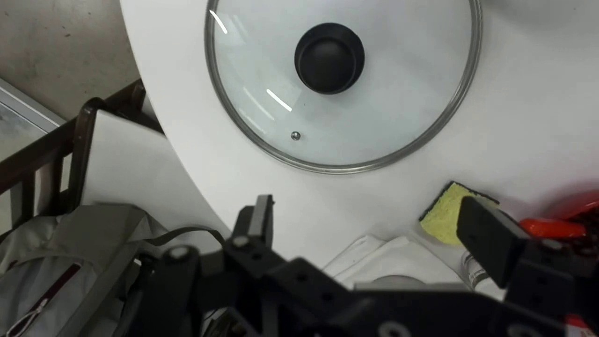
Range to the sponge at <440, 217>?

0.361 m

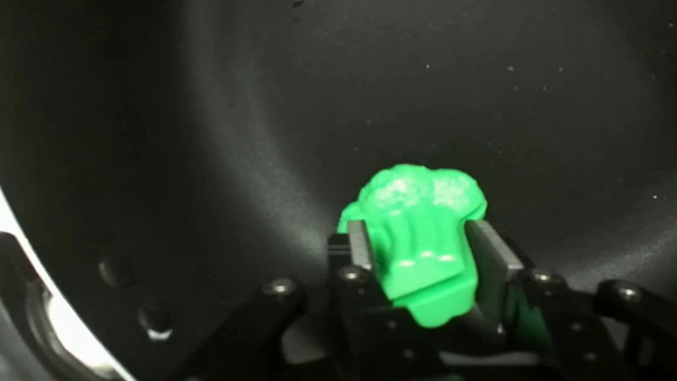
Range to the green broccoli at <416, 201>?

0.172 m

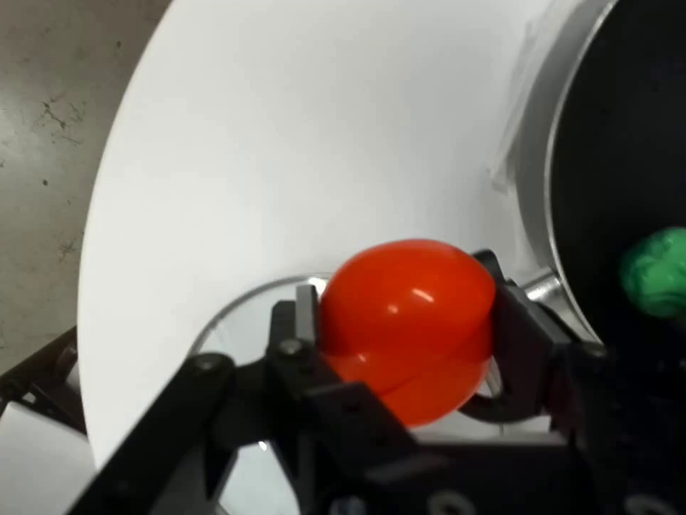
Range to point <43, 209>?

1.205 m

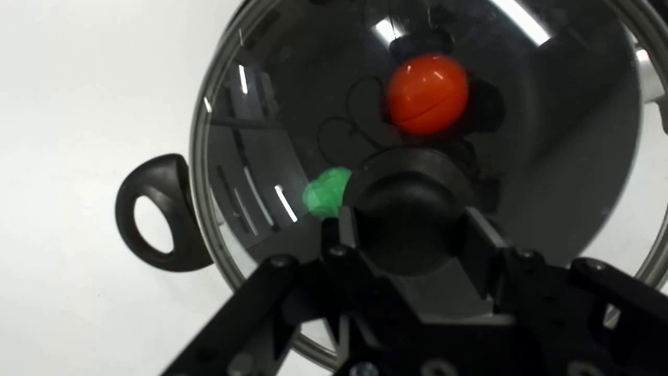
Range to the round red ball at <427, 94>?

0.272 m

